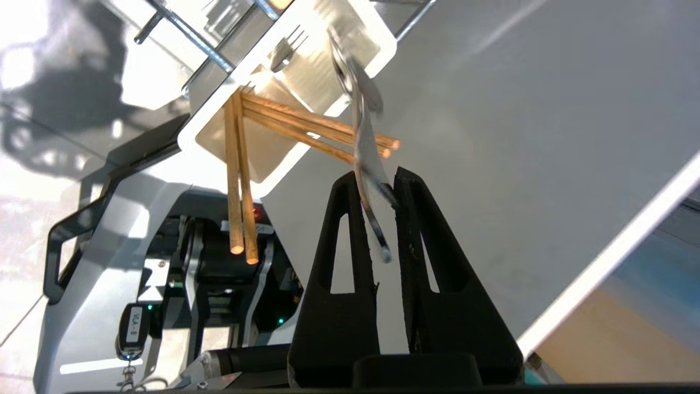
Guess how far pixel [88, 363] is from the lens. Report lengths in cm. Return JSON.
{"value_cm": 66.2}
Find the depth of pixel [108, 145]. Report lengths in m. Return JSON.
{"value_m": 0.781}
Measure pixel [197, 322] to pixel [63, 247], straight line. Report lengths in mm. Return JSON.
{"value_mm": 282}
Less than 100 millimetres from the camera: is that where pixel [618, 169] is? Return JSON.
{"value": false}
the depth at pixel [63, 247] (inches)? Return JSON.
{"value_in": 23.7}
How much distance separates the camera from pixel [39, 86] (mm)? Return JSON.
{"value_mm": 663}
